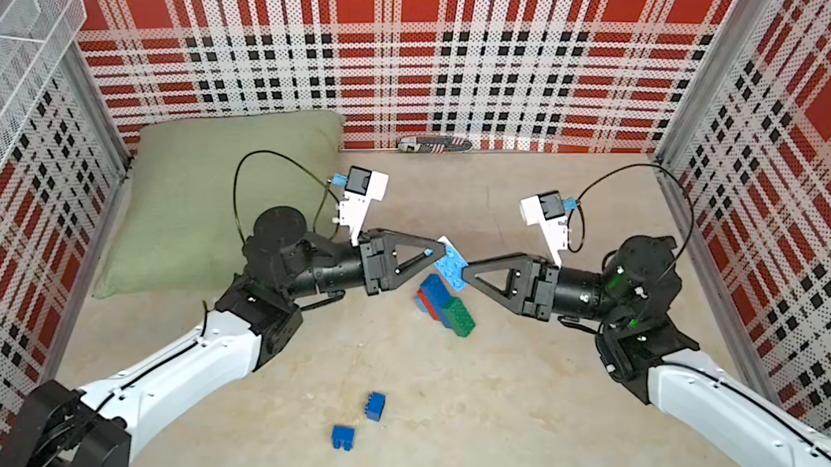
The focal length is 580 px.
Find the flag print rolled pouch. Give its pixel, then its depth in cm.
(413, 142), 123.0 cm
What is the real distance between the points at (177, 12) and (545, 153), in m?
0.801
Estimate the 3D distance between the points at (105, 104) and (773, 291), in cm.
127.1
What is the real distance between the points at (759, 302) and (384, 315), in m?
0.649
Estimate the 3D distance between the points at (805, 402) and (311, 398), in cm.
76.7
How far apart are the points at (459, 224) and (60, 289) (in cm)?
75.3
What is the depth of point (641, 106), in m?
1.186
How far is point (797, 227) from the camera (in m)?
0.905
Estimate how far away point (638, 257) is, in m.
0.603
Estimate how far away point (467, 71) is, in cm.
113.8
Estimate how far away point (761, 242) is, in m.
0.985
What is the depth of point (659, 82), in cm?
114.0
